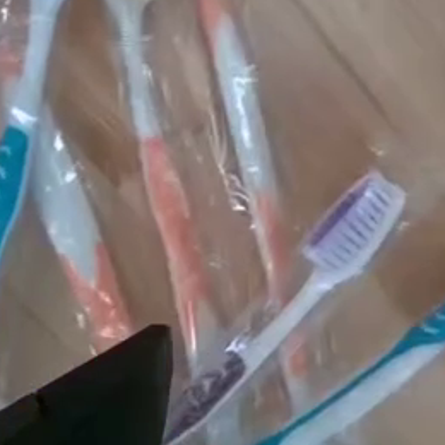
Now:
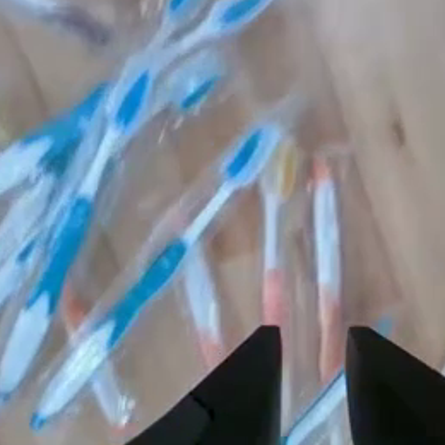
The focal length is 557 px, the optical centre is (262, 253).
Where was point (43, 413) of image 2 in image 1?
out of view
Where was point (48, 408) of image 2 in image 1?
out of view
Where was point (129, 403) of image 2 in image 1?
out of view
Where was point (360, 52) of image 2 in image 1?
out of view
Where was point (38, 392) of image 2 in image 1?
out of view
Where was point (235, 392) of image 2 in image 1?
on the gripper
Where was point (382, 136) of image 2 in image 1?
out of view
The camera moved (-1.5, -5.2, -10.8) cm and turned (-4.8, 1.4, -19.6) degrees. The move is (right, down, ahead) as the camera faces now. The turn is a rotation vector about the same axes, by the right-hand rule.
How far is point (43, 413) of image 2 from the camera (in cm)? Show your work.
Same point in image 1: out of view, so can't triangulate
Depth ≈ 26.6 cm
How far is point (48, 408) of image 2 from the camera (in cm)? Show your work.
Same point in image 1: out of view, so can't triangulate
Depth ≈ 26.5 cm
